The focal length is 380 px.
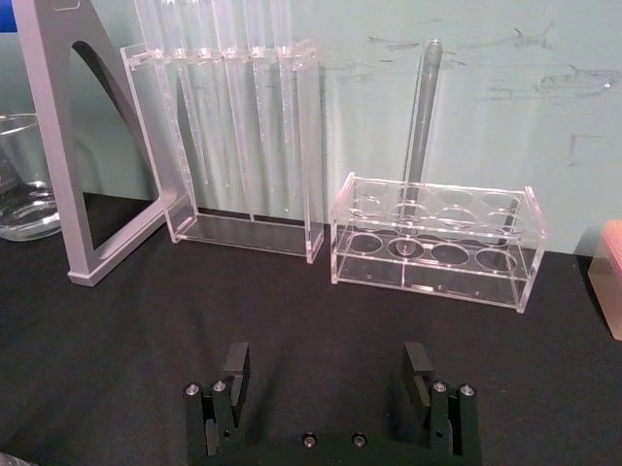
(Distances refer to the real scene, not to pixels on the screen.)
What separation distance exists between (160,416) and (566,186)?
0.356 meters

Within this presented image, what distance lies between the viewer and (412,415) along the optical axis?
229 mm

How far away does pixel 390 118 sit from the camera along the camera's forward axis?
1.106ft

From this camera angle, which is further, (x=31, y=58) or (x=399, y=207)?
(x=399, y=207)

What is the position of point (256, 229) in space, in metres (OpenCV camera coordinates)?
(-0.055, -0.004, 0.404)

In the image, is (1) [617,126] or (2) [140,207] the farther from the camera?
(2) [140,207]

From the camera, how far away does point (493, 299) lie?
30.2cm

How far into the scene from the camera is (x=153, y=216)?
41.6 cm

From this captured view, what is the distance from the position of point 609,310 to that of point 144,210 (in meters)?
0.463

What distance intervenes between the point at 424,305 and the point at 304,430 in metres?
0.137

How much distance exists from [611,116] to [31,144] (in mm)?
519

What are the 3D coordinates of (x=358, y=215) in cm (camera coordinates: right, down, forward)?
(4.8, -1.8, 37.0)

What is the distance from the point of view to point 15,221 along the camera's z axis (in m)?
0.404

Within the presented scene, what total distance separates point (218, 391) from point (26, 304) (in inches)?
11.05

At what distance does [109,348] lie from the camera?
11.02 inches

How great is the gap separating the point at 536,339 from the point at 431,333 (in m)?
0.073

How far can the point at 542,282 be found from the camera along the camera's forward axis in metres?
0.320

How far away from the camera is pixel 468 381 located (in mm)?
246

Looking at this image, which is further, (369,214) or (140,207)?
(140,207)

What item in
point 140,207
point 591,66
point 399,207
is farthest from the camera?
point 140,207

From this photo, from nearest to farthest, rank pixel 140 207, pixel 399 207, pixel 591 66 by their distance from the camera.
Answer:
pixel 591 66 → pixel 399 207 → pixel 140 207

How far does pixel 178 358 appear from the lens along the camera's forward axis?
269mm

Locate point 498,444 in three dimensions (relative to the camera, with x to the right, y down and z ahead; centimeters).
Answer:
(10.6, 11.8, 21.2)
